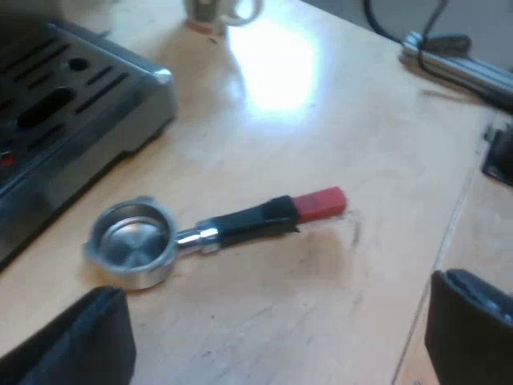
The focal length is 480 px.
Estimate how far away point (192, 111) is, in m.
0.48
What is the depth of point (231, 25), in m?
0.57
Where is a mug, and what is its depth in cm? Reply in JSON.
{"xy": [209, 16], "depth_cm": 55.3}
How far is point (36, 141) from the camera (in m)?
0.35
